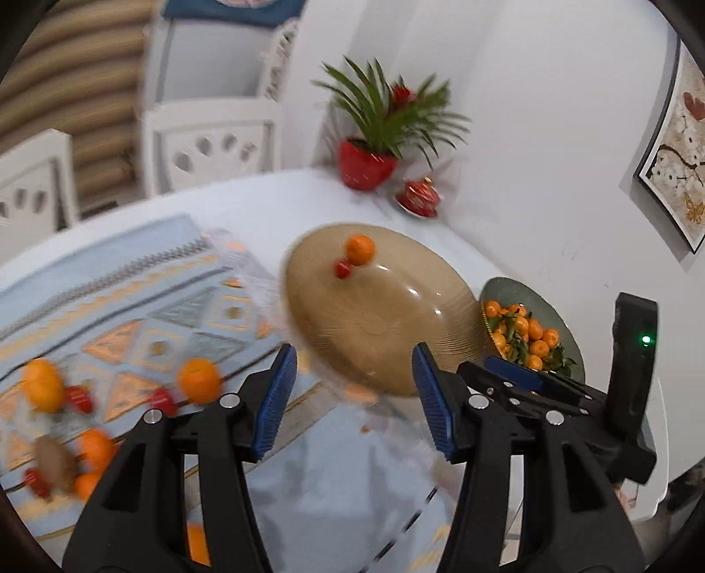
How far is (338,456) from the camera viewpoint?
21.8cm

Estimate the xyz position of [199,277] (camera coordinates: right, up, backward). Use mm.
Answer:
(-191, 7, -304)

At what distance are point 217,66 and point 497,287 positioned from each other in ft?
3.685

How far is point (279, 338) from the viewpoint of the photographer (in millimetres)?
291

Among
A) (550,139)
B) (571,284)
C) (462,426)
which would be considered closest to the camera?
(462,426)

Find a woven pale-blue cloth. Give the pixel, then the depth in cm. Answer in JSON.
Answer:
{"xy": [132, 300], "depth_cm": 24.4}

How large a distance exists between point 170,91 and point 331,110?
63.2 centimetres

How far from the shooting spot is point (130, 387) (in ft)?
0.612

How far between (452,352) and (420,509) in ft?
0.677

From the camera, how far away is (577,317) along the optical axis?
52.3cm

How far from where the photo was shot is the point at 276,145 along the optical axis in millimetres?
649

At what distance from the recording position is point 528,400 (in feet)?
0.438

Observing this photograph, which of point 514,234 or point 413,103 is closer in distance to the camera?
point 413,103

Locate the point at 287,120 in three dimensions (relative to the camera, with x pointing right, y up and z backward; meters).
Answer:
(-0.190, 0.476, -0.682)

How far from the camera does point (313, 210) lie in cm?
53.6

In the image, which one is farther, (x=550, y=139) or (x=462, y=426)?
(x=550, y=139)

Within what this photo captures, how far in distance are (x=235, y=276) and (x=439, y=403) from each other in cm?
30.8

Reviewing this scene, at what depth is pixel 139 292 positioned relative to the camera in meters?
0.254
